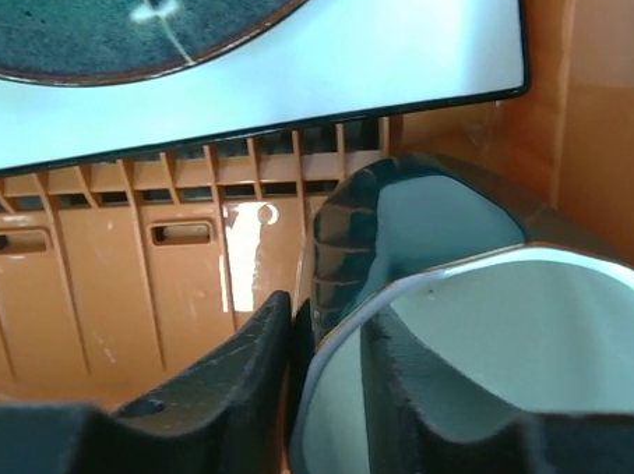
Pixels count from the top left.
Of the spot at <49, 177> and the spot at <296, 416>, is the latter farther from the camera? no
Distance of the spot at <165, 308> from the lens? Answer in inches. Maybe 8.9 inches.
How far from the spot at <455, 201> is the spot at <49, 177>? Answer in inches. roughly 6.0 inches
How do the spot at <282, 75> and the spot at <455, 201> compare, which is closer to the camera? I'd say the spot at <455, 201>.
distance from the spot at <282, 75> to the spot at <296, 416>? Answer in inches. It's about 4.1 inches.
Compared with the spot at <62, 3>, is the spot at <236, 354> closer to the camera? yes
